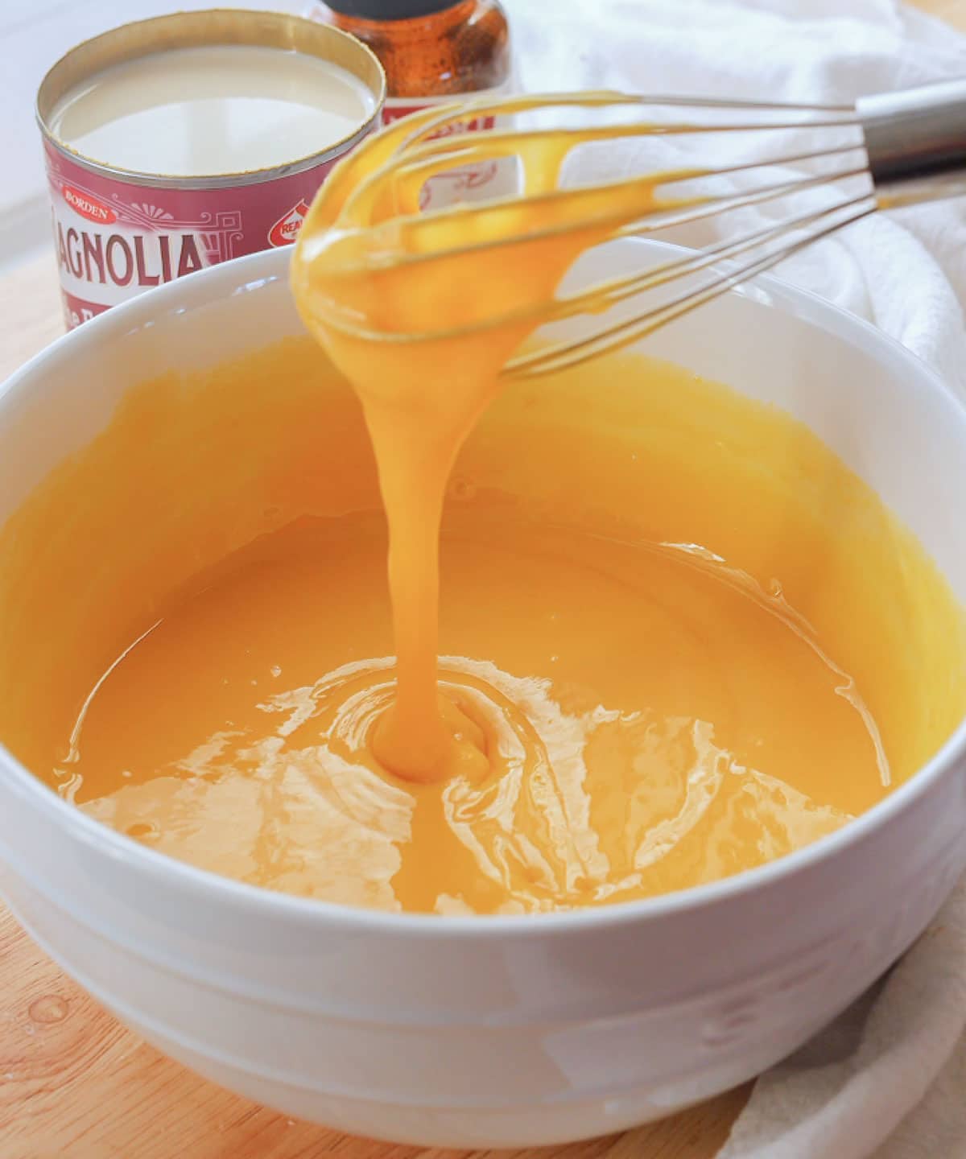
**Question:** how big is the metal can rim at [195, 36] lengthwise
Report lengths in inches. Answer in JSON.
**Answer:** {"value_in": 3.0}

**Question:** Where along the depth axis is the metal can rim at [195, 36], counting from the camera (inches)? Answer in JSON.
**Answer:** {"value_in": 20.3}

